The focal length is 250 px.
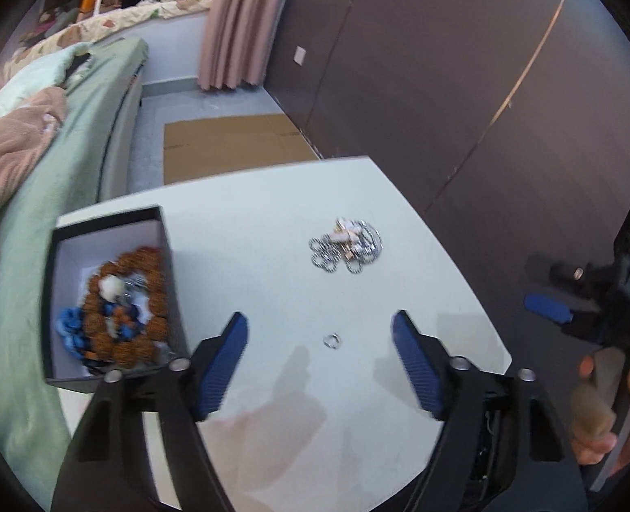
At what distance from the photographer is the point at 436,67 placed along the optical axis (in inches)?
19.57

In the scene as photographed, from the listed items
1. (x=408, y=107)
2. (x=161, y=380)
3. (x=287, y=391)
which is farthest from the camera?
(x=408, y=107)

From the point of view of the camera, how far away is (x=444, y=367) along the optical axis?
0.070m

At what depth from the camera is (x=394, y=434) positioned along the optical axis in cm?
16.6

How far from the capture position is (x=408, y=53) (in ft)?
1.792

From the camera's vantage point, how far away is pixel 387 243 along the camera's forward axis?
0.282m

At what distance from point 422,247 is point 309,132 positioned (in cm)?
103.6

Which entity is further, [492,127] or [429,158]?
[429,158]

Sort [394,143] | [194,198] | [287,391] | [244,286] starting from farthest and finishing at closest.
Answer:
[394,143] > [194,198] > [244,286] > [287,391]

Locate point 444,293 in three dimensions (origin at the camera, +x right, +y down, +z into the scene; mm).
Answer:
(151, 44, 262)

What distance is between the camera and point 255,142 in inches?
41.51

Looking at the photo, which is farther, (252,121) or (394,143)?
(252,121)

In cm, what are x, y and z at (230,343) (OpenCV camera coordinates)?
(-3.3, 3.4, 9.0)

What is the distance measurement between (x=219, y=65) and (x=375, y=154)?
1.120 metres

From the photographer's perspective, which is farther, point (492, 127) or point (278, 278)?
point (492, 127)

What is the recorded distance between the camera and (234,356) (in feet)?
0.301

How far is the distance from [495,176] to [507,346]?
465mm

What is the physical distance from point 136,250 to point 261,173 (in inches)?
6.87

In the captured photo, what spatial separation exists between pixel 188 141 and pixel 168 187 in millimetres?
934

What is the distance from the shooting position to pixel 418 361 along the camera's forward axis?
0.080 meters

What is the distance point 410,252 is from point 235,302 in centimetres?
20.2

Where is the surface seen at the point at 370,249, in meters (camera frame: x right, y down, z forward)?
(0.060, -0.007, 0.269)

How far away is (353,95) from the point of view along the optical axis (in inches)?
31.84
